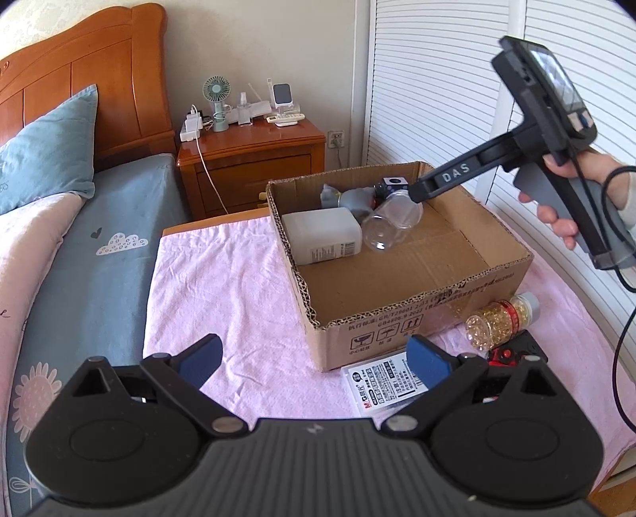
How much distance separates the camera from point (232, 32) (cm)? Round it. It's about 86cm away.
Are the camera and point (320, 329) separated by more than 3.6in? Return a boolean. True
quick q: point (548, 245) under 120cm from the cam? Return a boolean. True
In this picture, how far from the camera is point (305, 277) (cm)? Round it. 33cm.
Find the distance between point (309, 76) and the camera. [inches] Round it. The depth is 43in.
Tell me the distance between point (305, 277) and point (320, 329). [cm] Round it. Around 12cm, point to point.
